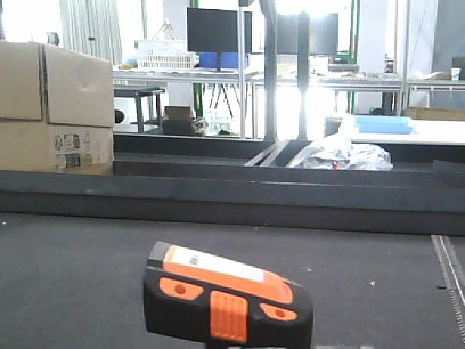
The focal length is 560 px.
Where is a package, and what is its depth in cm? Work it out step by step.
Location: (18, 106)
Endpoints: (20, 169), (25, 43)
Apparent span = √((25 − 20)² + (169 − 43)²) = 126 px
Actual span ≈ 21.6 cm
Depth = focal length × actual span / apparent span = 560 × 21.6 / 126 = 96.0 cm
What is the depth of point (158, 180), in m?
0.965
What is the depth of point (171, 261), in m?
0.325
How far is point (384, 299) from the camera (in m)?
0.700
